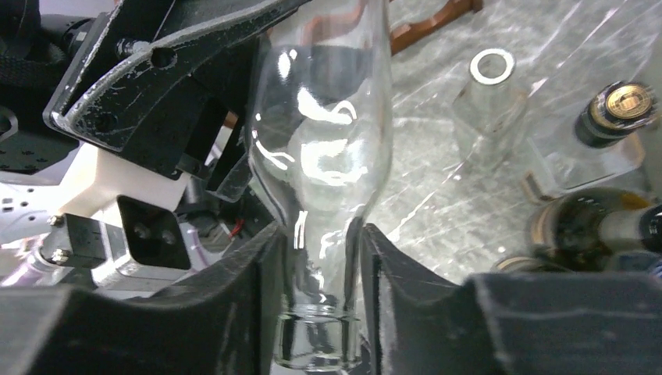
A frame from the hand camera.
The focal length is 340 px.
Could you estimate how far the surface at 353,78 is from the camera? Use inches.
5.3 inches
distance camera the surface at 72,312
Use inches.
1.3 inches
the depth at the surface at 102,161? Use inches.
6.1 inches
